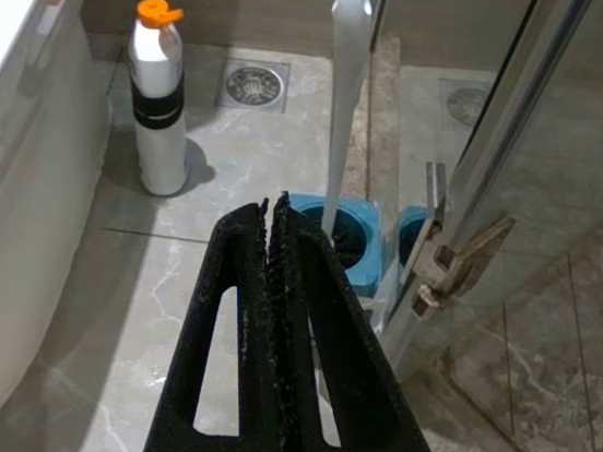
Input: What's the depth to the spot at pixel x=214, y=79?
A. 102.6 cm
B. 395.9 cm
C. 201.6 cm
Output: A
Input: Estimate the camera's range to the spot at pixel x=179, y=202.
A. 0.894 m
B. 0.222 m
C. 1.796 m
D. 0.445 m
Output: A
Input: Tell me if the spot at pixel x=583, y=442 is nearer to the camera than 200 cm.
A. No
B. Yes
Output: B
